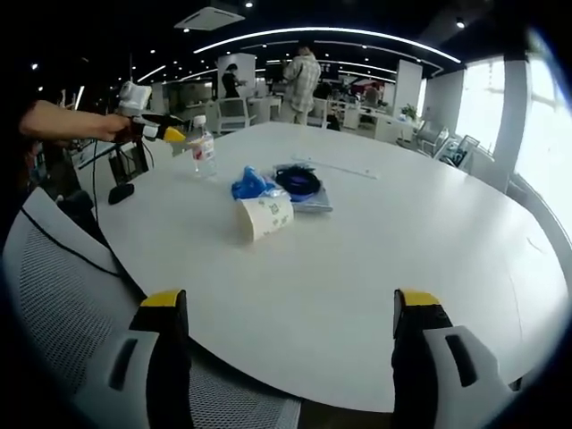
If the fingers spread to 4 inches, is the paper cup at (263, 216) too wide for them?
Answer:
No.
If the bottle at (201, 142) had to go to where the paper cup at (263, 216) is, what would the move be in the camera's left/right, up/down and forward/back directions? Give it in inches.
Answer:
Right by 7.0 inches, down by 7.1 inches, back by 4.9 inches.
